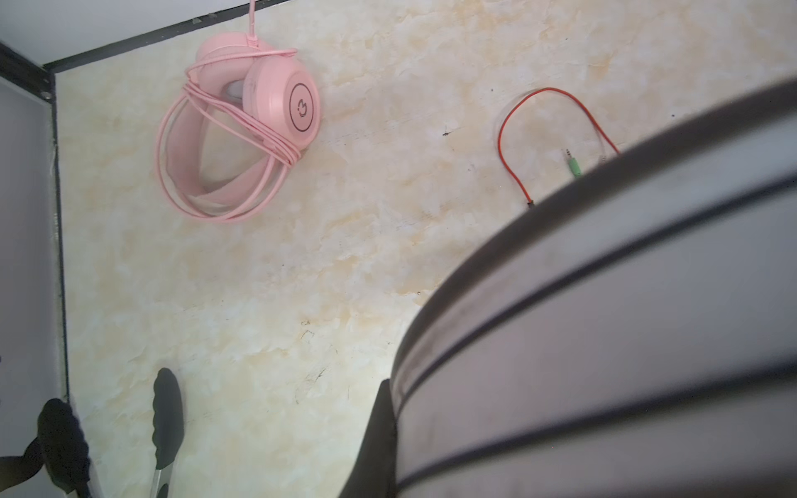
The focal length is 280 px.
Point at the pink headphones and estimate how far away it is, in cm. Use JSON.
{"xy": [247, 80], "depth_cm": 30.2}
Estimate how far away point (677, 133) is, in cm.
5.5
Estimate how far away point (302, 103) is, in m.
0.342
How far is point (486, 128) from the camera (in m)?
0.388
